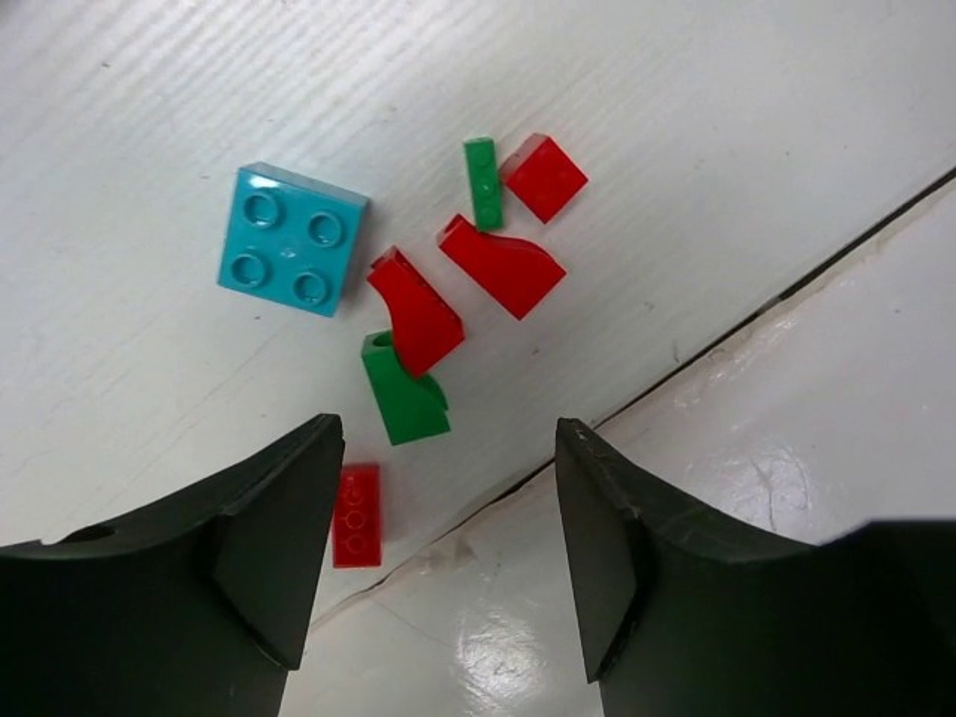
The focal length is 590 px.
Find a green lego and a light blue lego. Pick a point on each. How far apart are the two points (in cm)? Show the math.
Green lego: at (413, 404), depth ≈ 17.6 cm
Light blue lego: at (293, 223), depth ≈ 14.9 cm
Gap in the image plane ≈ 5.6 cm
Depth gap = 17.6 - 14.9 = 2.7 cm
Total distance = sqrt(gap in the image plane^2 + depth gap^2) = sqrt(5.6^2 + 2.7^2) = 6.2 cm
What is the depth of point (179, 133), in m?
0.156
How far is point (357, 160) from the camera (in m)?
0.162
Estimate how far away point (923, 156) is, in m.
0.174
